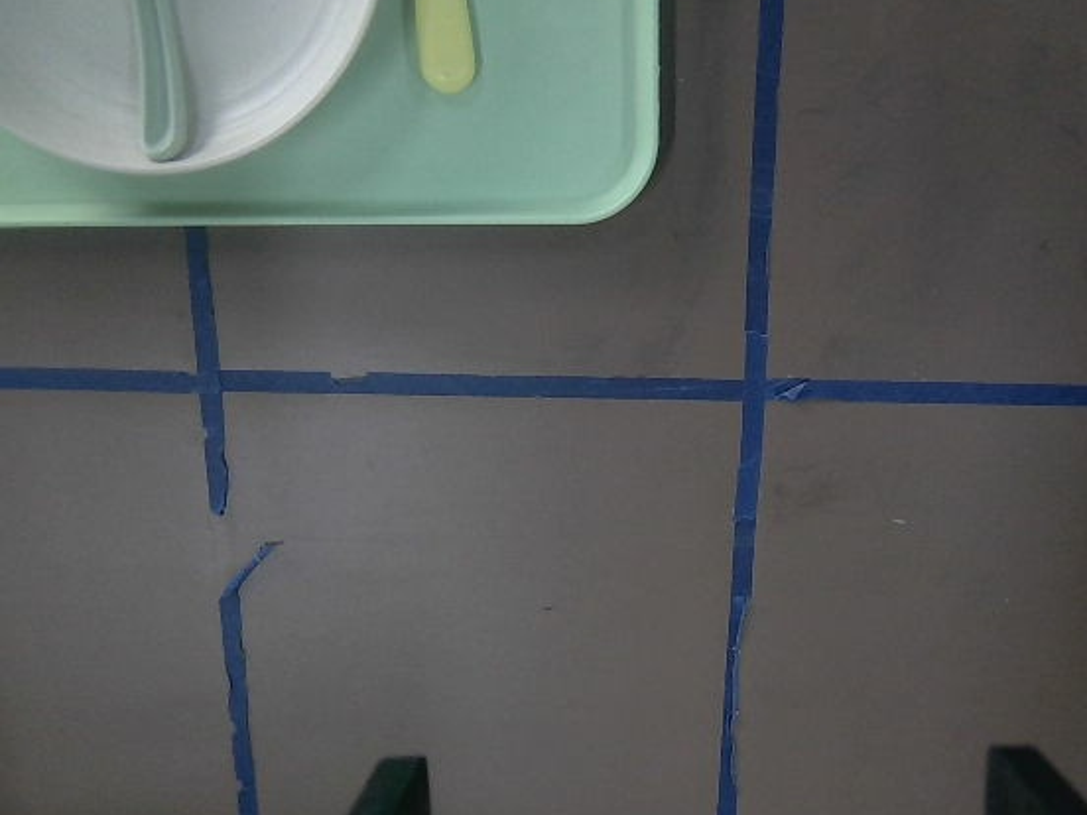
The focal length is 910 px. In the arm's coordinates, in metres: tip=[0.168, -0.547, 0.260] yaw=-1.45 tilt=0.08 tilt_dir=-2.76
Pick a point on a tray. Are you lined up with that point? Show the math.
Tray: pixel (548, 140)
Going straight down, the gripper lands at: (652, 466)
Error right in the image ≈ -0.041 m
Error up in the image ≈ 0.142 m
Image right, in the arm's axes = (cos(yaw), sin(yaw)) = (cos(-1.45), sin(-1.45)) = (0.121, -0.993)
Image up, in the arm's axes = (-sin(yaw), cos(yaw)) = (0.993, 0.121)
Move = error right * image right + error up * image up = -0.041 * (0.121, -0.993) + 0.142 * (0.993, 0.121) = (0.136, 0.058) m
Target = tip + move = (0.168, -0.547) + (0.136, 0.058) = (0.304, -0.489) m
Distance to move = sqrt(0.136^2 + 0.058^2) = 0.148 m
Lined up (within 0.02 m)? 0.148 >= 0.02, so no
